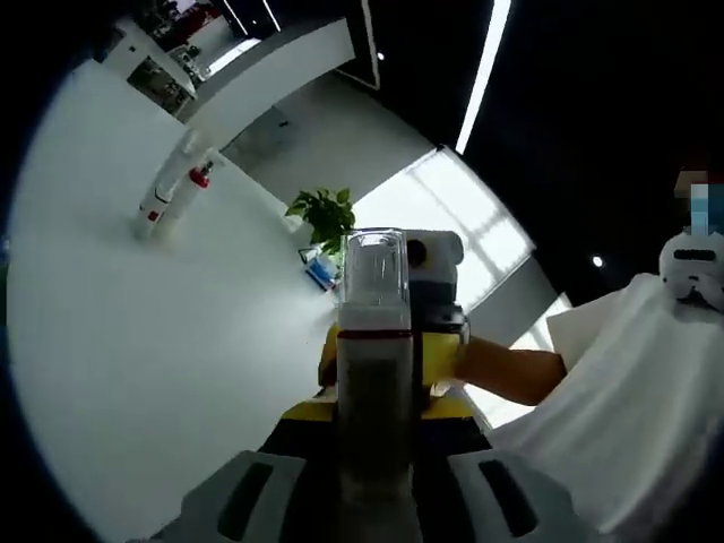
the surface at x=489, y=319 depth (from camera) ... 248 centimetres.
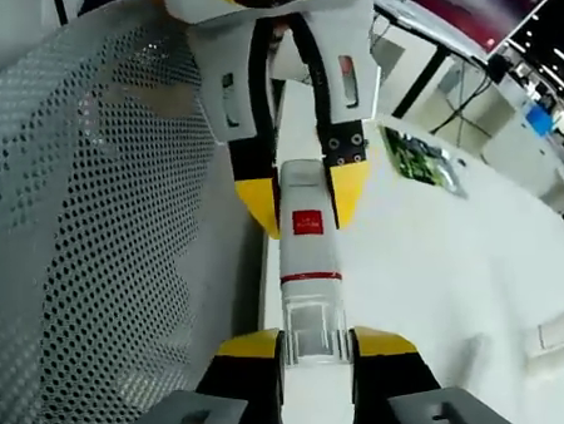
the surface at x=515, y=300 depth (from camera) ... 27 centimetres.
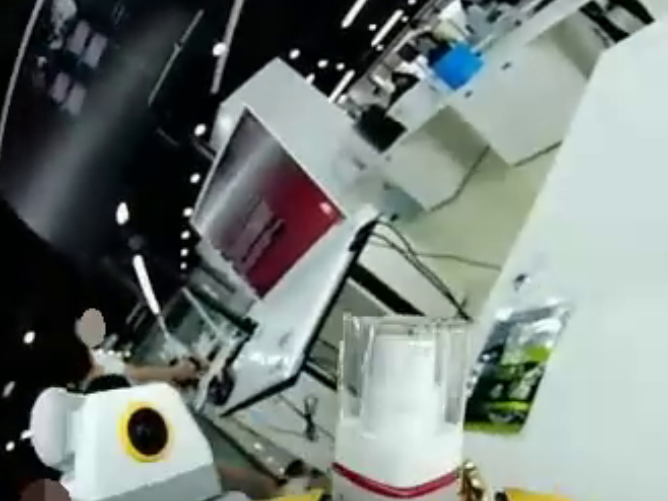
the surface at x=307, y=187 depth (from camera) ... 60 centimetres.
